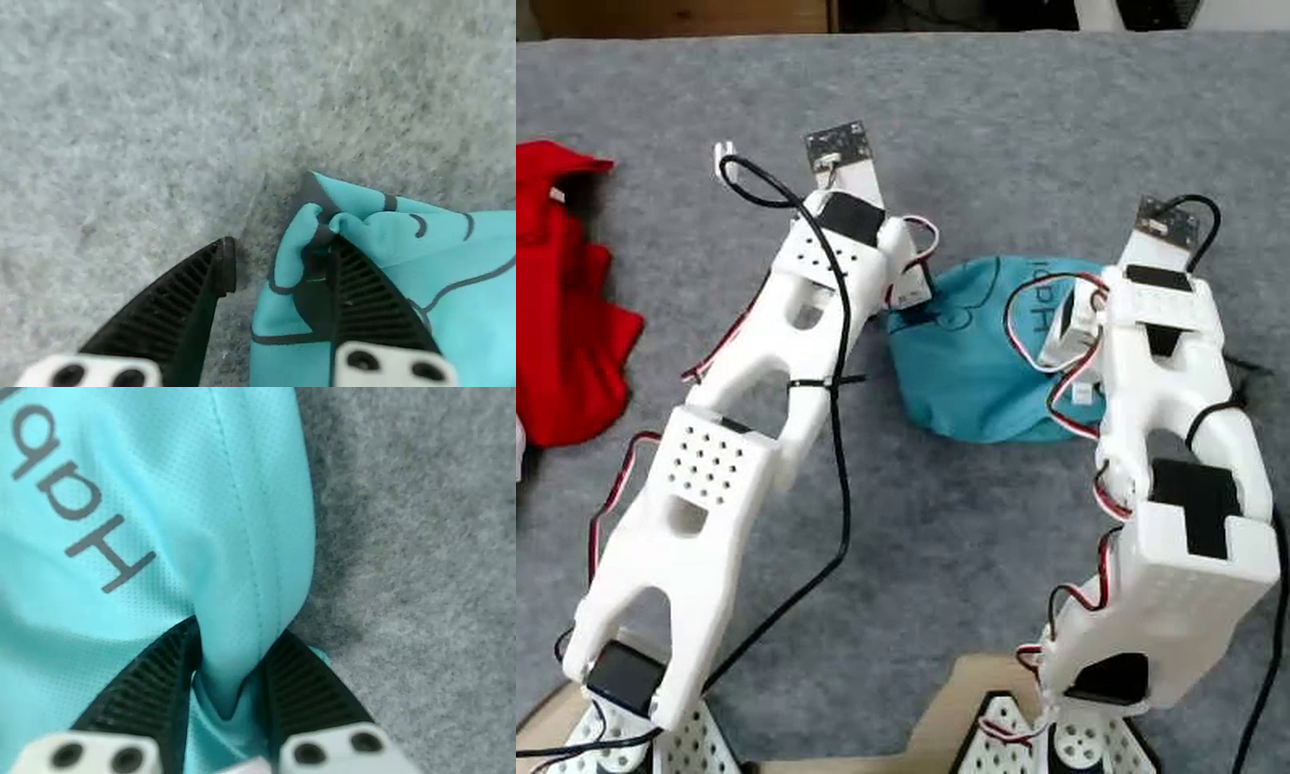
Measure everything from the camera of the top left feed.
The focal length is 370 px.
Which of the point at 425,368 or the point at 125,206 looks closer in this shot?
the point at 425,368

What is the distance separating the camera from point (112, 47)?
10.1 cm

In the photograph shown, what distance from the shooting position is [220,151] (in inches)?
4.38

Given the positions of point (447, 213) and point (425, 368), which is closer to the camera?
point (425, 368)

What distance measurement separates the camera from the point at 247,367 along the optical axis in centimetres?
13.3

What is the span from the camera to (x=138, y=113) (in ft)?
0.347

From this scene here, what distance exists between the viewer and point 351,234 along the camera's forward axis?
0.128 metres

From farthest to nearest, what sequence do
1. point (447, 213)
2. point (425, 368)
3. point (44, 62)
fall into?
1. point (447, 213)
2. point (44, 62)
3. point (425, 368)

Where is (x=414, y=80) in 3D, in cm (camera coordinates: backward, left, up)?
(-11.4, -5.1, 3.3)

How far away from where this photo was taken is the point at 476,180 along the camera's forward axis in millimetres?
125

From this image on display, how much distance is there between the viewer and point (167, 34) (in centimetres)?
10.1

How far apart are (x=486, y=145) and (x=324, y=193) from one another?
0.057 meters

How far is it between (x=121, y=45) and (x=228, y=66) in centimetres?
3.0

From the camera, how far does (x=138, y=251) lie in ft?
0.383

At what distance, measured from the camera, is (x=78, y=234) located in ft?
0.370

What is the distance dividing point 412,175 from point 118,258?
0.326 feet

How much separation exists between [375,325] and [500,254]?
0.246 feet

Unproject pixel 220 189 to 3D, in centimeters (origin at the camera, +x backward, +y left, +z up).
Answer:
(-11.5, 0.9, 0.0)

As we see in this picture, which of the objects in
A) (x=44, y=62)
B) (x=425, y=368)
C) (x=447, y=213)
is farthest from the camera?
(x=447, y=213)

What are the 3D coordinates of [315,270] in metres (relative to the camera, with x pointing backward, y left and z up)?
(-0.126, -0.023, -0.028)

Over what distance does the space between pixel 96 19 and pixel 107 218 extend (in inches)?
2.21

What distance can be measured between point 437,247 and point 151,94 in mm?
112

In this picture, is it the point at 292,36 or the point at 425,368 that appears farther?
the point at 292,36
